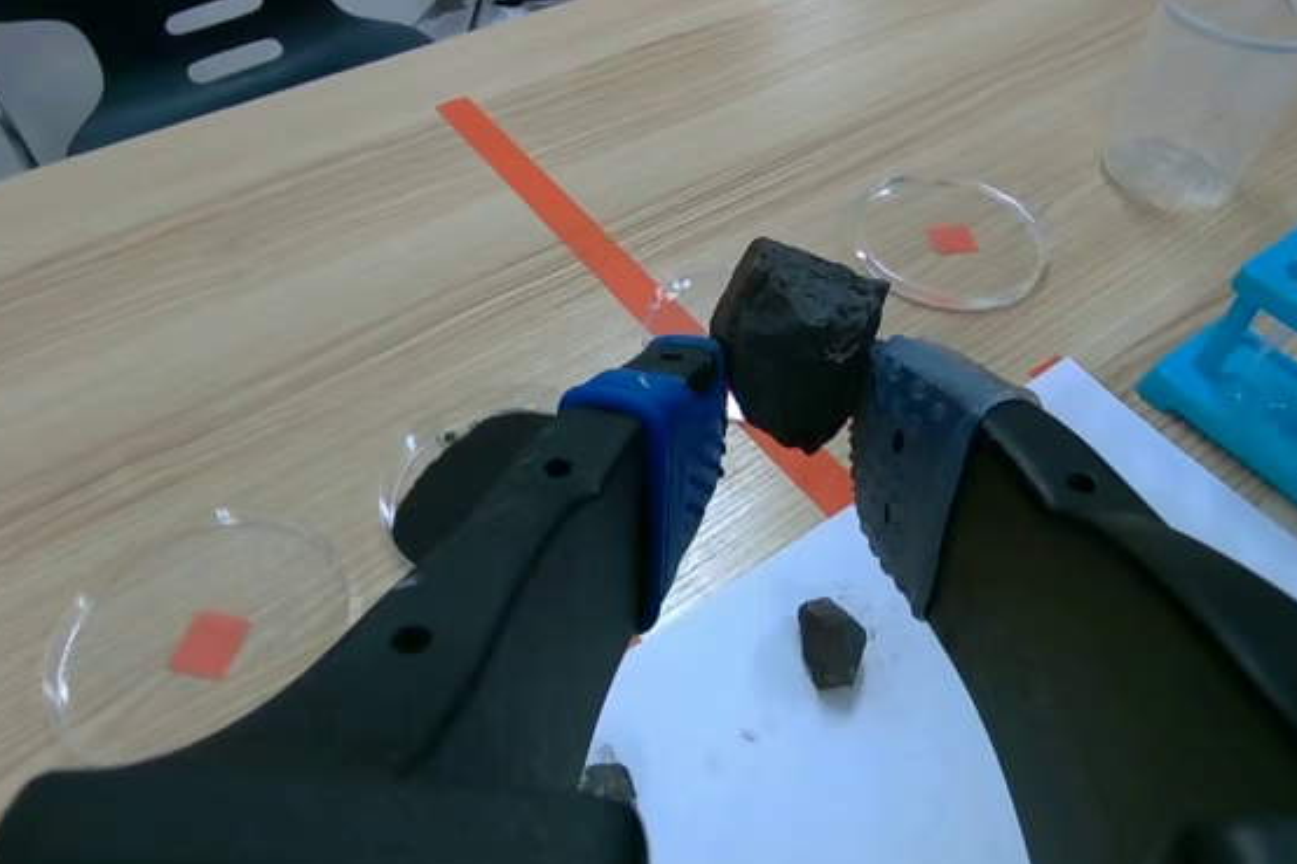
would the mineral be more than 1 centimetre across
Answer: yes
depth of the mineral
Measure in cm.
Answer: 14.0
